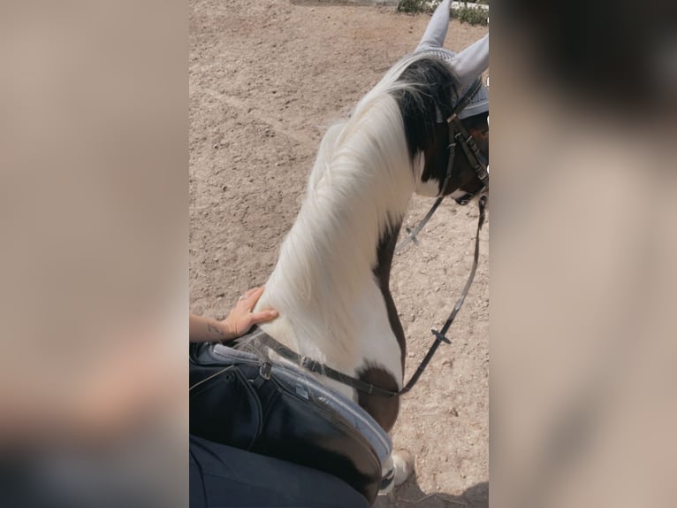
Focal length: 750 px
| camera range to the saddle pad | 1.85 meters |
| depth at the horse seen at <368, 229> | 1.90 meters |
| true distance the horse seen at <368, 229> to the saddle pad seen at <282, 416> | 0.51 meters |
